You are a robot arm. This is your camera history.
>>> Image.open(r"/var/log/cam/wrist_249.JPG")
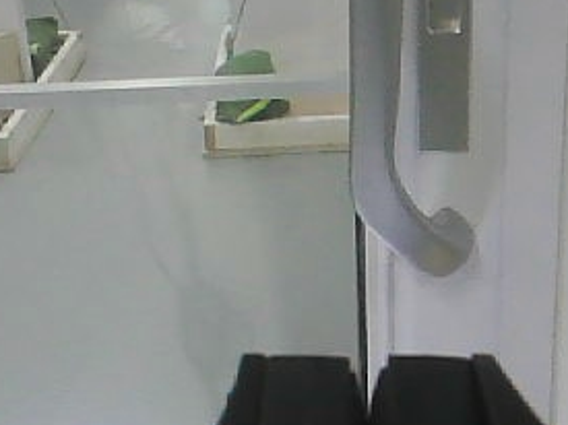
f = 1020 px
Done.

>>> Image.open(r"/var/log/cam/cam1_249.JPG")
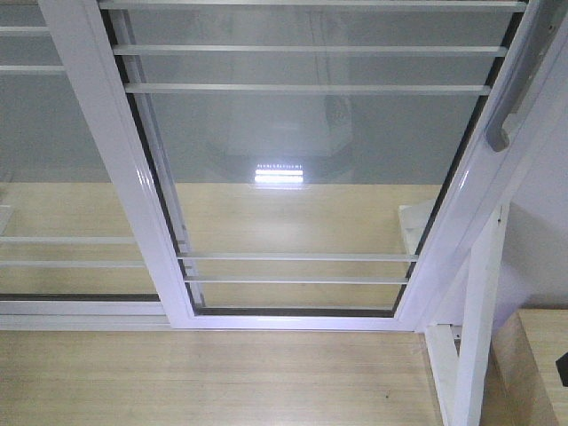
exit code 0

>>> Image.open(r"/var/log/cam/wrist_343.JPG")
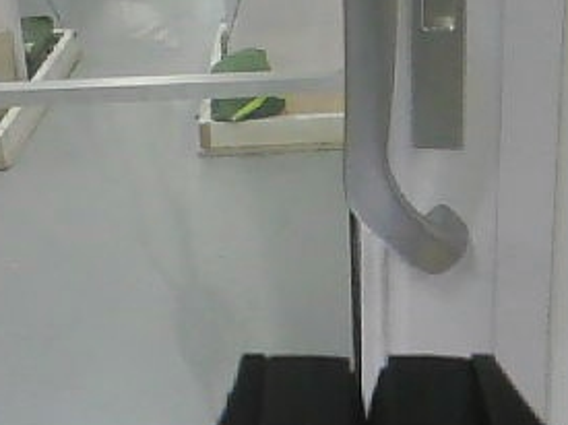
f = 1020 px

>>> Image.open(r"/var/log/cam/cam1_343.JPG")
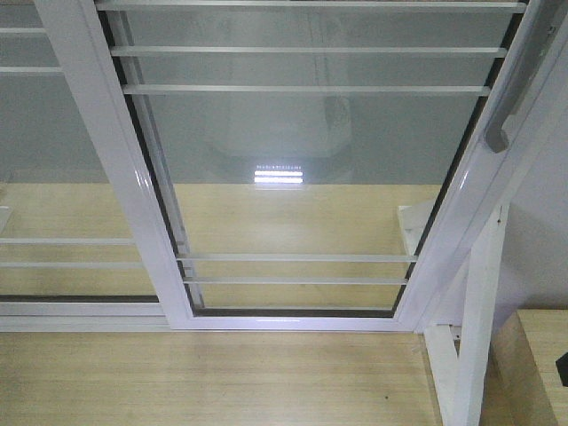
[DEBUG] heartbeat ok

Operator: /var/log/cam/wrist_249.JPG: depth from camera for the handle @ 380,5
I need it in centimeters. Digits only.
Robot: 44.8
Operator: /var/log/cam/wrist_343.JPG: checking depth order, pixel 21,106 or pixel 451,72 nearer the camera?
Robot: pixel 451,72
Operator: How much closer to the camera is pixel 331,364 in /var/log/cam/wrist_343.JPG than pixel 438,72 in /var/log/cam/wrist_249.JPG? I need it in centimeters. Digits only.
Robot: 37.2
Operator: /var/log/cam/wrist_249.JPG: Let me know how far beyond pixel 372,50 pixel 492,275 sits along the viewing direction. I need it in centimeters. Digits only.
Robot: 8.0
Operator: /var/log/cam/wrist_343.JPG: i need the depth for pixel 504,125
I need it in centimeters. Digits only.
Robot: 50.5
